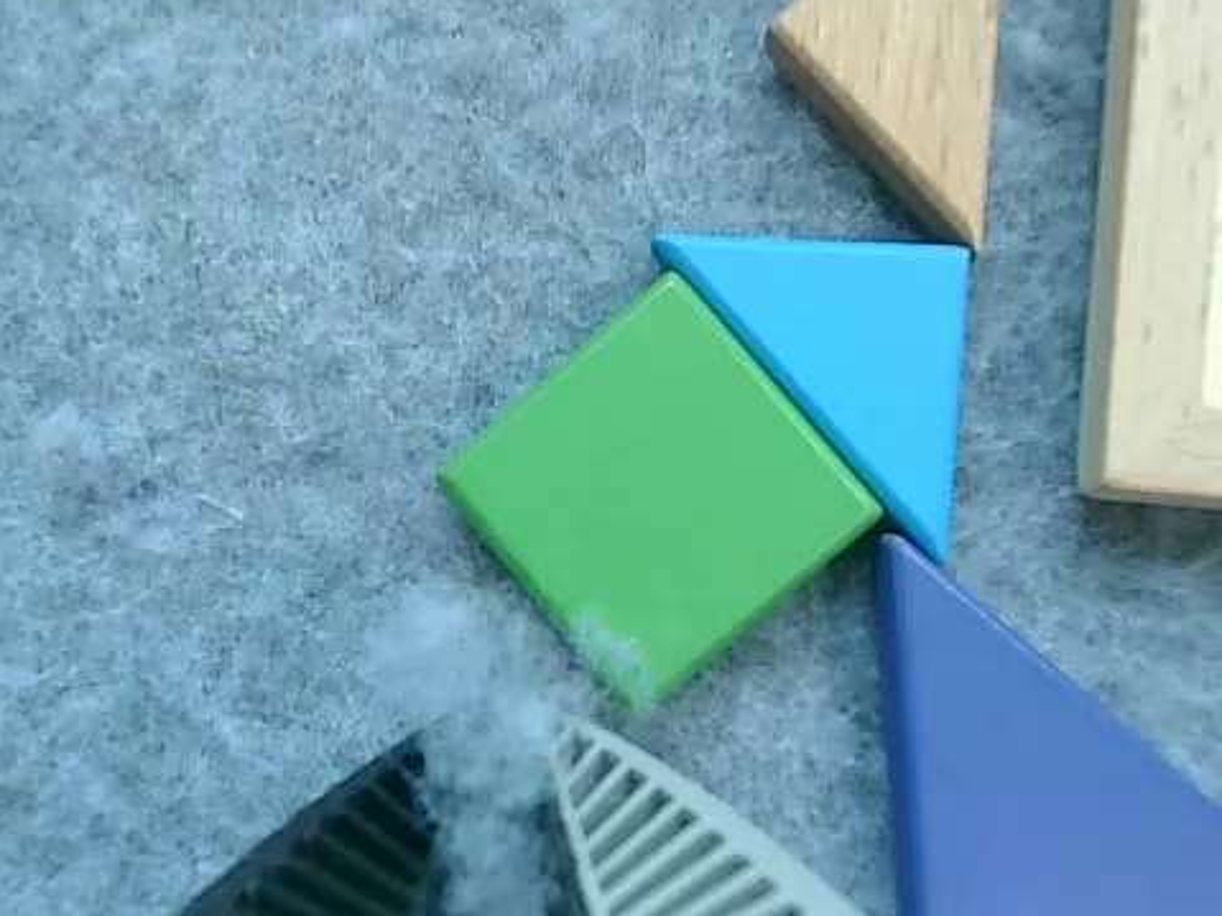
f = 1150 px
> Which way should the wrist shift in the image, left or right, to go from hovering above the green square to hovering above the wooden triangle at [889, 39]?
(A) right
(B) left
(A) right
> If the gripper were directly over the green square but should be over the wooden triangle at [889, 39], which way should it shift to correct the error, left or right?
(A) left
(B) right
(B) right
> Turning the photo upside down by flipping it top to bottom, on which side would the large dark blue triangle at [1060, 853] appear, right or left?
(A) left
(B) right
(B) right
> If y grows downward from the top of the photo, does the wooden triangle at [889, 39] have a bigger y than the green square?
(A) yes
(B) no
(B) no
